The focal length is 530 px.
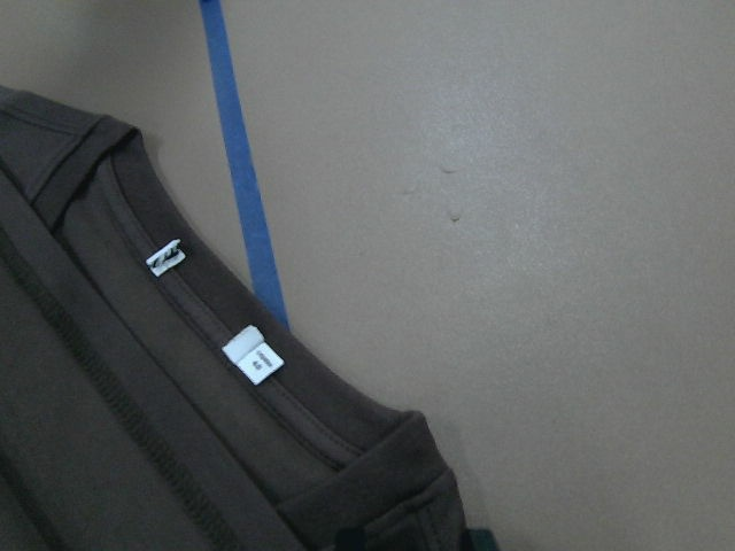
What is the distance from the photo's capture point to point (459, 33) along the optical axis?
0.237 m

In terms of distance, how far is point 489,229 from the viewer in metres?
0.196

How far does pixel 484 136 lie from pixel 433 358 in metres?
0.094

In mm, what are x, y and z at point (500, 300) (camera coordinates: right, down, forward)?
(46, 9, 185)

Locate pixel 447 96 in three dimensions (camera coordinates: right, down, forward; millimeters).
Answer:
(33, -75, 224)

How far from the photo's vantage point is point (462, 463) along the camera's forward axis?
165 mm

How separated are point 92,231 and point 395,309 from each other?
0.423 feet

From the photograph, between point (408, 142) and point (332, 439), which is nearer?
point (332, 439)

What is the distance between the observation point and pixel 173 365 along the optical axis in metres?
0.189

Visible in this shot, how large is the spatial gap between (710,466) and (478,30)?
191mm

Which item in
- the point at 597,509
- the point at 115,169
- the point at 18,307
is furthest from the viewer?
the point at 115,169

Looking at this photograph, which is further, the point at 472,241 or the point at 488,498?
the point at 472,241

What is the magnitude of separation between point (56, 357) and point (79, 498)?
0.052 meters

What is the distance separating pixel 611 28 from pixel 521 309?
0.136 m

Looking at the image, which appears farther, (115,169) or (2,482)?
(115,169)

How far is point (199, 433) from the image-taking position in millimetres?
175

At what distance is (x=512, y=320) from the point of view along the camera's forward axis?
182mm

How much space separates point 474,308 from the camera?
0.606 feet

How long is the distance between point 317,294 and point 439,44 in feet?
0.419

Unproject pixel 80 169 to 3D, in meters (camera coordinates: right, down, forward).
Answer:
(-0.123, -0.045, 0.227)

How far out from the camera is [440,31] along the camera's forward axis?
239 mm

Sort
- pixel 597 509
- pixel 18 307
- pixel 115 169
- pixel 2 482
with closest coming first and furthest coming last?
1. pixel 597 509
2. pixel 2 482
3. pixel 18 307
4. pixel 115 169

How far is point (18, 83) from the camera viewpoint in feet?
0.848
